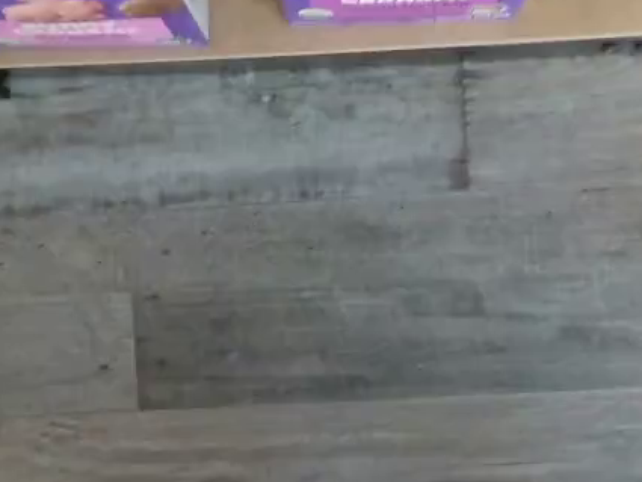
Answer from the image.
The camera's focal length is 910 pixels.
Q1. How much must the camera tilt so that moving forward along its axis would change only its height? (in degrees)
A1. 4°

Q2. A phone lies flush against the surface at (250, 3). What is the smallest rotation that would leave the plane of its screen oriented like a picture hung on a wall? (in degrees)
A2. 88°

